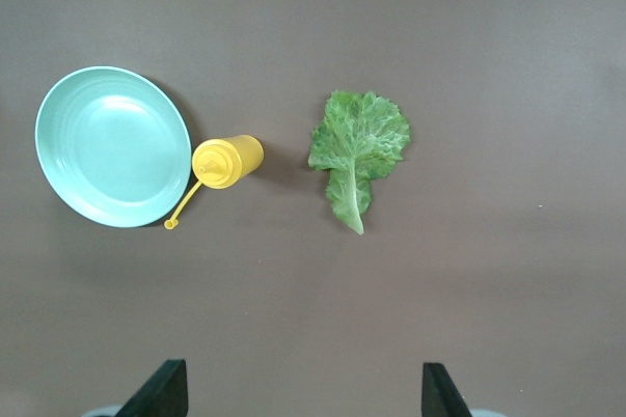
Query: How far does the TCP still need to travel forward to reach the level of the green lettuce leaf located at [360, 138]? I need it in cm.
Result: 34.5
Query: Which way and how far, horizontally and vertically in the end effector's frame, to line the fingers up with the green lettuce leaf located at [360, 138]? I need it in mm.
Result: right by 46 / up by 128
